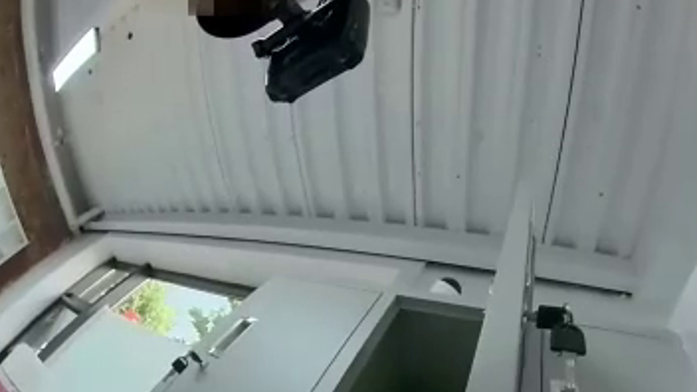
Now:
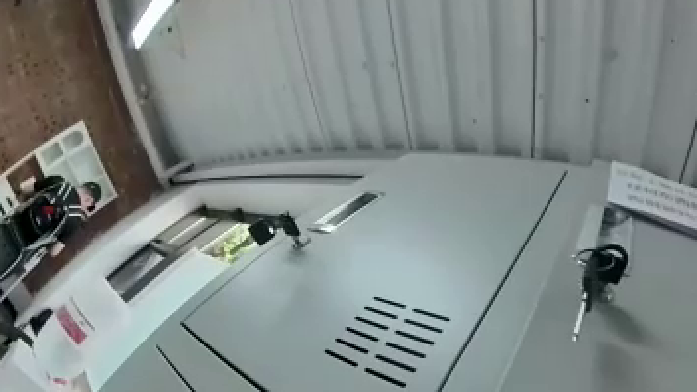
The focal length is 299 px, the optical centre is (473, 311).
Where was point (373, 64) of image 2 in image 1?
[274, 136]
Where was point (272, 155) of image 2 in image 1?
[181, 212]
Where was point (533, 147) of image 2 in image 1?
[415, 216]
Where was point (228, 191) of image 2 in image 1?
[138, 245]
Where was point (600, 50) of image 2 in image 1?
[469, 133]
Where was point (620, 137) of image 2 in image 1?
[488, 207]
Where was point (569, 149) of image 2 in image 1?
[446, 218]
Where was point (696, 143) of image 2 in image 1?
[553, 208]
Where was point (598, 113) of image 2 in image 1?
[469, 187]
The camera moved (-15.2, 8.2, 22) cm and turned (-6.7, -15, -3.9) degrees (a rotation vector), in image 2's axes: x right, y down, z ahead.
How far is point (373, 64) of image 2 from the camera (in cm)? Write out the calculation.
Match in image 1: (274, 136)
Lens distortion: too large to triangulate
Depth ≈ 132.2 cm
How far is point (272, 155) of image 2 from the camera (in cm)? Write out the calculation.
Match in image 1: (181, 212)
Lens distortion: too large to triangulate
Depth ≈ 208.6 cm
